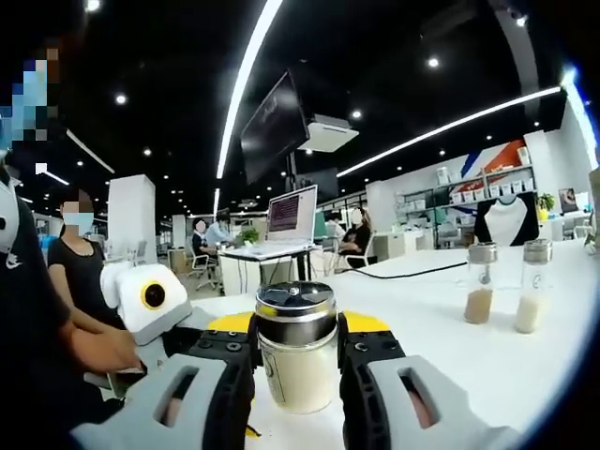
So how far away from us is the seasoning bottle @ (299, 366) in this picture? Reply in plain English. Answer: The range from the camera to the seasoning bottle @ (299, 366) is 8.5 cm.
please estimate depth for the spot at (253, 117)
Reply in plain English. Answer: The image puts the spot at (253, 117) at a depth of 93.1 cm.
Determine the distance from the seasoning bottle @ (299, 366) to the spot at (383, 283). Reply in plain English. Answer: The estimated distance from the spot at (383, 283) to the seasoning bottle @ (299, 366) is 50.3 cm.
